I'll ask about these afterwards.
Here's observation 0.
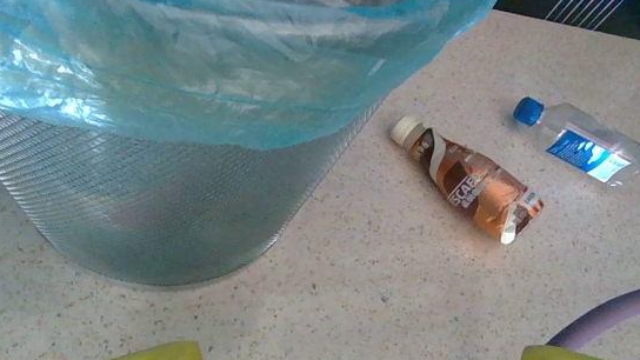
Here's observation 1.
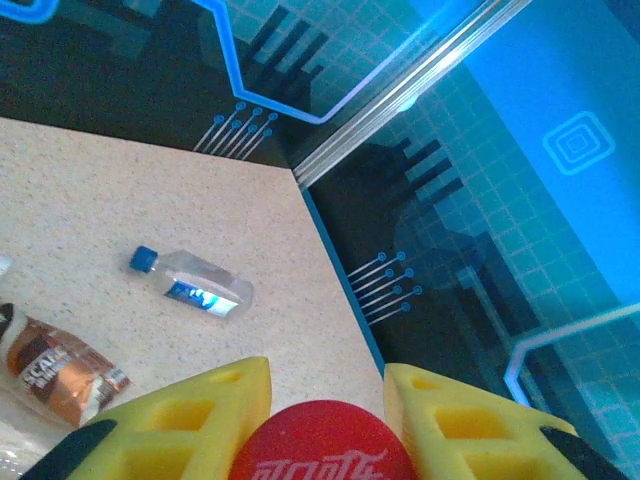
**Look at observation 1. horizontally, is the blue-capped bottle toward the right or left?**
left

